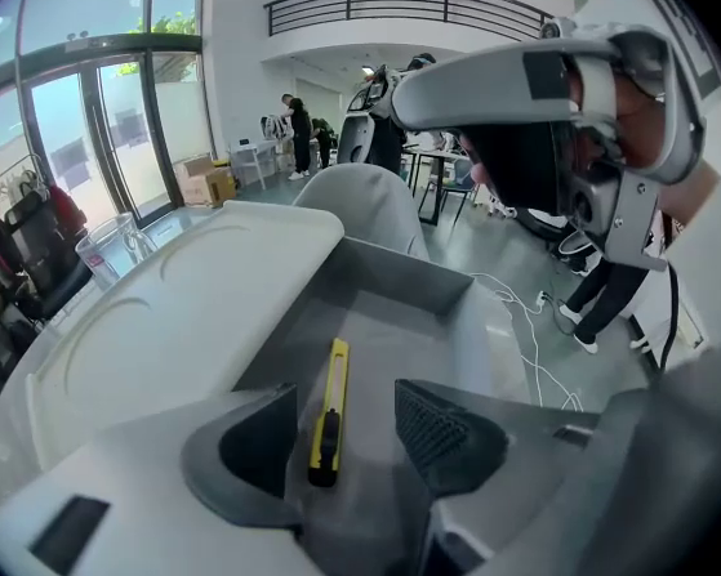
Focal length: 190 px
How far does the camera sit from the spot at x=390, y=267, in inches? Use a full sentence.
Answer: The distance between the lens and the spot at x=390, y=267 is 7.1 in.
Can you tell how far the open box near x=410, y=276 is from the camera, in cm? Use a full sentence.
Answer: Looking through the camera, the open box near x=410, y=276 is about 17.8 cm away.
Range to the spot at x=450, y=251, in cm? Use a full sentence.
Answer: The camera sees the spot at x=450, y=251 at a depth of 167.4 cm.
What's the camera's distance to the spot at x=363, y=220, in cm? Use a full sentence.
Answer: The distance from the camera to the spot at x=363, y=220 is 48.8 cm.
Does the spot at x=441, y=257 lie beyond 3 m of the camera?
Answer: nope
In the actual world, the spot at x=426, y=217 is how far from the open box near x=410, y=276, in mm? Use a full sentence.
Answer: Measured in 3D, the distance from the spot at x=426, y=217 to the open box near x=410, y=276 is 2148 mm.
